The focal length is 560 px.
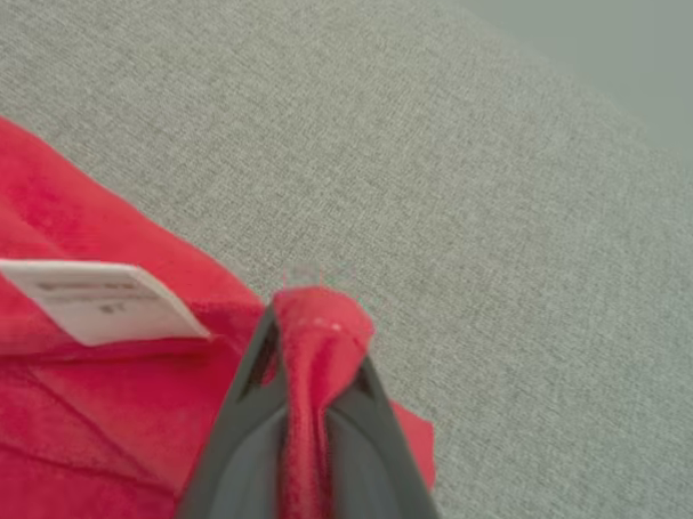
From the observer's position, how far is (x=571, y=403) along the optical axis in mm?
196

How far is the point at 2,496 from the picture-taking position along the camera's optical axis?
0.115 m

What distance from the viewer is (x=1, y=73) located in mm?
169

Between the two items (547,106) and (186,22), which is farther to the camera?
(547,106)

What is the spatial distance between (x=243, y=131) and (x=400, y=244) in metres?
0.068

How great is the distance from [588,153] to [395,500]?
250mm

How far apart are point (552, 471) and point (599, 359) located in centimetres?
5.0

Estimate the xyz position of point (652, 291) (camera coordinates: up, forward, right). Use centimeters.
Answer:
(-1.3, 24.3, 12.3)

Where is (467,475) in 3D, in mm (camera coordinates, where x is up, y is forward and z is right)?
(-63, 167, 35)

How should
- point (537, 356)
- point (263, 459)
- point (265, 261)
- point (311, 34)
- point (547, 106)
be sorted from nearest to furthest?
1. point (263, 459)
2. point (265, 261)
3. point (537, 356)
4. point (311, 34)
5. point (547, 106)

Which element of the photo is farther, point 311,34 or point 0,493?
point 311,34

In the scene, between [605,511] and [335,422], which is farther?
[605,511]

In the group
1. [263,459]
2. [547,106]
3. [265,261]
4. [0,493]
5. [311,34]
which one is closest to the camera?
[263,459]

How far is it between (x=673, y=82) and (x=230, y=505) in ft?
2.178

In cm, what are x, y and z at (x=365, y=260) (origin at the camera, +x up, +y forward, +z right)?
(-0.1, 19.0, 0.6)

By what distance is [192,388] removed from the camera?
0.408 feet

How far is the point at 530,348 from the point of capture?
0.656 ft

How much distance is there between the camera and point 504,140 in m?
0.255

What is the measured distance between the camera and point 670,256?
10.28 inches

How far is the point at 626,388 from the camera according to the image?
0.210 m

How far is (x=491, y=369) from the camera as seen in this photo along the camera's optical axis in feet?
0.621

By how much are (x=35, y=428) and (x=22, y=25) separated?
0.461 feet

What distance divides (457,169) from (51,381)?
16.9cm
